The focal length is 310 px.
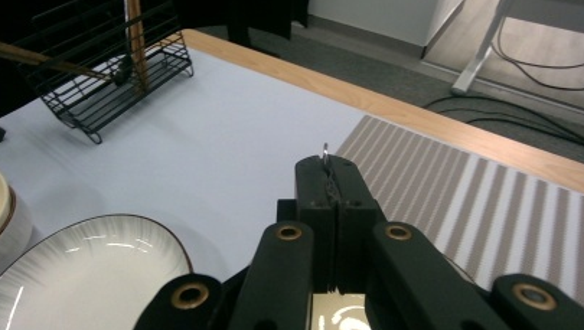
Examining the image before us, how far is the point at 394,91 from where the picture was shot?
1543 mm

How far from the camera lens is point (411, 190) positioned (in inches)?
14.66

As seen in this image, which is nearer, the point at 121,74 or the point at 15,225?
the point at 15,225

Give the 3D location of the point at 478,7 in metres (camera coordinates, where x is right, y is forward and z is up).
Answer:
(1.285, 2.129, 1.086)

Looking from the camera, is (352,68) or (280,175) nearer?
(280,175)

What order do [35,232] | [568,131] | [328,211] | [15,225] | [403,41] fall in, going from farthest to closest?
[403,41], [568,131], [35,232], [15,225], [328,211]

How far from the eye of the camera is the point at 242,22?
1630 millimetres

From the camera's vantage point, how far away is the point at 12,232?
291mm

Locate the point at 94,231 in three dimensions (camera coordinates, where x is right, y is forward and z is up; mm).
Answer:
(-198, 314, -67)

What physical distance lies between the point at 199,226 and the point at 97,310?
11.7 cm

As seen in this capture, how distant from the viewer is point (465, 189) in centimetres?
37.2

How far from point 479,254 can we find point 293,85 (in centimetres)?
35.5

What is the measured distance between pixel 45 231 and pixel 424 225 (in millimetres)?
423

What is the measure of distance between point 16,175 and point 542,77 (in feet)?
6.945

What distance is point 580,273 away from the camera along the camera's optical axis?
303 millimetres

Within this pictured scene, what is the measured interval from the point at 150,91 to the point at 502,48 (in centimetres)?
202.1

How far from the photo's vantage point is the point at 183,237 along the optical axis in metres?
0.342

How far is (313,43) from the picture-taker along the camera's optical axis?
1.876 metres

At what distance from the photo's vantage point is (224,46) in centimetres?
64.6

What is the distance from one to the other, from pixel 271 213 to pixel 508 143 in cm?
35.7

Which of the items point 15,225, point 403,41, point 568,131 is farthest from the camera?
point 403,41

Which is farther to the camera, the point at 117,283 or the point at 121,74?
the point at 121,74

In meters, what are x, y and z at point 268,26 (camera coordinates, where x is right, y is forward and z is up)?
(-0.115, 1.563, 0.693)
